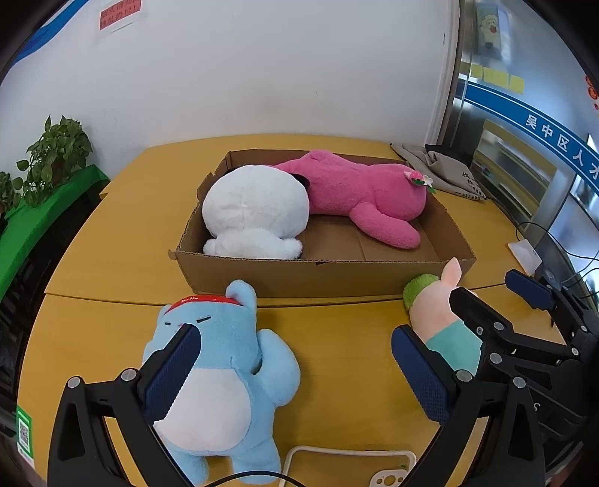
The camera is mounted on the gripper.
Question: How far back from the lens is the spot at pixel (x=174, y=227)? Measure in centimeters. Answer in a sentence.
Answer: The range from the camera to the spot at pixel (x=174, y=227) is 41.6 cm.

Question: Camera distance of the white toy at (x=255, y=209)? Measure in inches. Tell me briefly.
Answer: The depth of the white toy at (x=255, y=209) is 11.3 in.

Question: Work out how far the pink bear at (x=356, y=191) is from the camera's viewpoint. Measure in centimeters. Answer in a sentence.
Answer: The distance between the lens and the pink bear at (x=356, y=191) is 38.4 cm.

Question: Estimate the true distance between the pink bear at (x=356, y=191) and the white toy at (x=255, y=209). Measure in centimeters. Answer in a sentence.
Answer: Measured point to point, the pink bear at (x=356, y=191) and the white toy at (x=255, y=209) are 19.4 cm apart.

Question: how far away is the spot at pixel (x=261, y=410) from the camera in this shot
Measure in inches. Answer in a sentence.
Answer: Seen from the camera, the spot at pixel (x=261, y=410) lies at a depth of 6.6 in.

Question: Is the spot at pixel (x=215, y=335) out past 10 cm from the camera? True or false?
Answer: True

